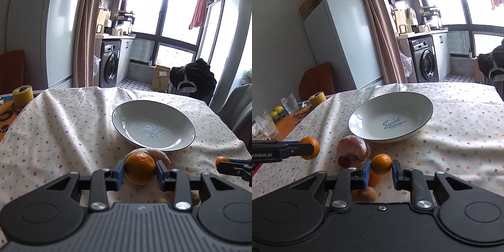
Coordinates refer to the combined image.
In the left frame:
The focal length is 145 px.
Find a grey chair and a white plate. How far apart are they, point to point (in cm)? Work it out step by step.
Grey chair: at (245, 104), depth ~ 97.3 cm
White plate: at (123, 114), depth ~ 37.7 cm
Gap in the image plane ~ 95.5 cm
Depth gap = 97.3 - 37.7 = 59.6 cm
Straight-line distance = sqrt(gap in the image plane**2 + depth gap**2) = sqrt(95.5**2 + 59.6**2) = 112.6 cm
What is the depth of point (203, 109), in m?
0.56
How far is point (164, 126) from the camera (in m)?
0.40
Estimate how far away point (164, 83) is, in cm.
249.2
